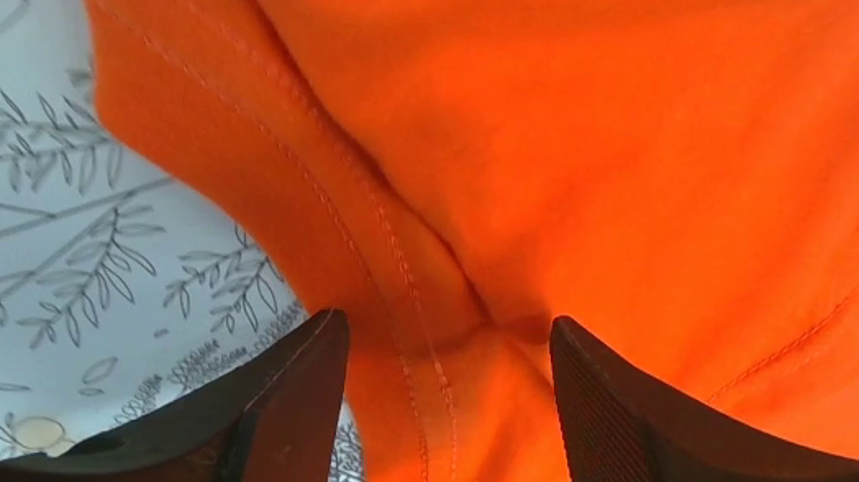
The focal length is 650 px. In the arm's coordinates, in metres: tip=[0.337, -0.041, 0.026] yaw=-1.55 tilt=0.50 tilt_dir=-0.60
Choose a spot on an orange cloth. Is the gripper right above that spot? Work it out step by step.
Orange cloth: at (656, 95)
Where the gripper would land: (435, 311)
Error right in the picture ≈ 0.050 m
Error up in the picture ≈ 0.049 m
Picture right, in the arm's axes = (cos(yaw), sin(yaw)) = (cos(-1.55), sin(-1.55)) = (0.021, -1.000)
Picture up, in the arm's axes = (-sin(yaw), cos(yaw)) = (1.000, 0.021)
Move = error right × picture right + error up × picture up = 0.050 × (0.021, -1.000) + 0.049 × (1.000, 0.021) = (0.050, -0.049) m
Goal = tip + move = (0.337, -0.041) + (0.050, -0.049) = (0.387, -0.090) m
Length of the move = √(0.050² + (-0.049)²) = 0.070 m
Lined up (within 0.02 m)? 0.070 ≥ 0.02, so no
